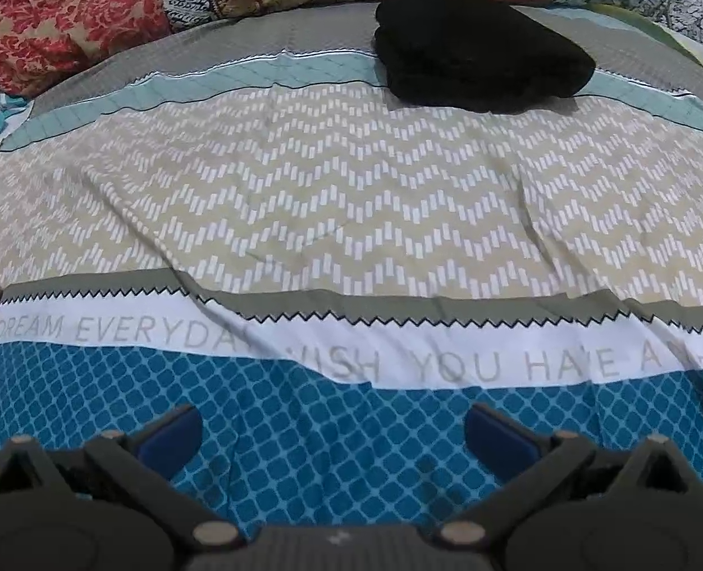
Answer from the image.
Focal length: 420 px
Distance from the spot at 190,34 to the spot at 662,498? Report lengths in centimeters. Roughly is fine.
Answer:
67
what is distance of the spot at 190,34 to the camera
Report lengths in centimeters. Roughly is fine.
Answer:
50
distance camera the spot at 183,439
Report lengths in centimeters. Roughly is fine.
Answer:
11
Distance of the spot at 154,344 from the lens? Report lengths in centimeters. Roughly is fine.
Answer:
22
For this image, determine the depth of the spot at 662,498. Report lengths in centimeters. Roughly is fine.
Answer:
5
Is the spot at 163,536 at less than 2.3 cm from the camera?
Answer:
Nope.
